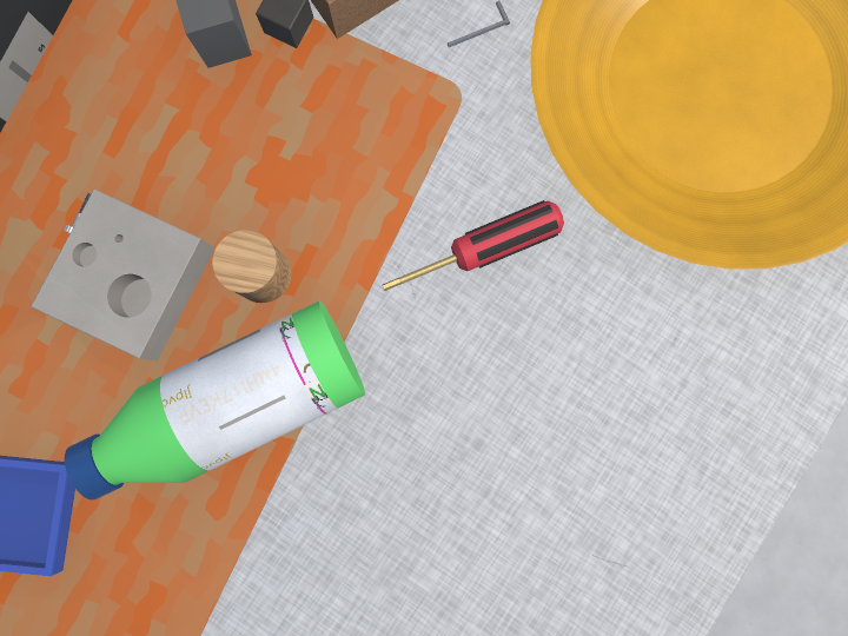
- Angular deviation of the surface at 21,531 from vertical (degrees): 90 deg
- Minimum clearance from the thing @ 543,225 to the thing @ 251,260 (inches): 2.0 inches
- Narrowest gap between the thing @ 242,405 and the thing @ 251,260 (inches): 0.7 inches
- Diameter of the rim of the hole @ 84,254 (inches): 0.5 inches
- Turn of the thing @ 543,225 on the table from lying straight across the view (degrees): 23 deg
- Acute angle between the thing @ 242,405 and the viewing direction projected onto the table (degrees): 64 deg
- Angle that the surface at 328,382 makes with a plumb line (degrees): 57 deg
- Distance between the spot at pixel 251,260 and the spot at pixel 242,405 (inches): 2.9 inches
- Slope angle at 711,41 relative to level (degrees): 0 deg
